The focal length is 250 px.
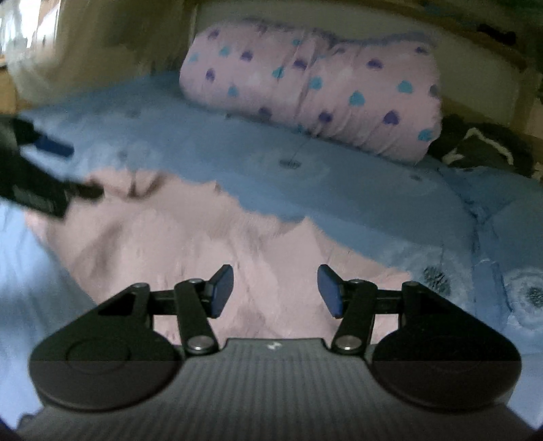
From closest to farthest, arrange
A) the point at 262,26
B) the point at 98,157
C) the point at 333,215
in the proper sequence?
the point at 333,215 → the point at 98,157 → the point at 262,26

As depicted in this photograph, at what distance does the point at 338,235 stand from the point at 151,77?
1432mm

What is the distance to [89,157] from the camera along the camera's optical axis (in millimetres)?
429

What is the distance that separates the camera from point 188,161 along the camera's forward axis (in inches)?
18.64

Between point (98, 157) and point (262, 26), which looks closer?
point (98, 157)

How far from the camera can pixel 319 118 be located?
65.9 cm

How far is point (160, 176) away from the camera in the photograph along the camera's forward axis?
37.7cm

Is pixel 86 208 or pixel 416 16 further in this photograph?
pixel 416 16

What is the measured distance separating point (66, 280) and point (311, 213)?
13.00 inches

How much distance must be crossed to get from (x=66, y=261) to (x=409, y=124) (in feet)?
2.38

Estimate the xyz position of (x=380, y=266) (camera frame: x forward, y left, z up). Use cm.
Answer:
(27.5, -12.4, -6.5)

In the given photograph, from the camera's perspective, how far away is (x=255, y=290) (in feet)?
0.72

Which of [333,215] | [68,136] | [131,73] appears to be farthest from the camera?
[131,73]

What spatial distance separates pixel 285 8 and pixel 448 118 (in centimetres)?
95.8

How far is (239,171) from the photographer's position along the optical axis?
0.47m

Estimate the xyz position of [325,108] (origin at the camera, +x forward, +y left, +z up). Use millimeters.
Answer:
(634, -136, 277)

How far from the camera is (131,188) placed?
0.32 metres

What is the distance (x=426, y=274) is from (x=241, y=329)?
0.25 meters

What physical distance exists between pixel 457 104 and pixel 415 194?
785 millimetres

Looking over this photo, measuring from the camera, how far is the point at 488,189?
0.48 metres

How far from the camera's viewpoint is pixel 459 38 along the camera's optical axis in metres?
0.71

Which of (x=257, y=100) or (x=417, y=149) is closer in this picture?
(x=417, y=149)

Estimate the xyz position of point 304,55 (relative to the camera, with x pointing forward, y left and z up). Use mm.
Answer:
(632, -84, 451)
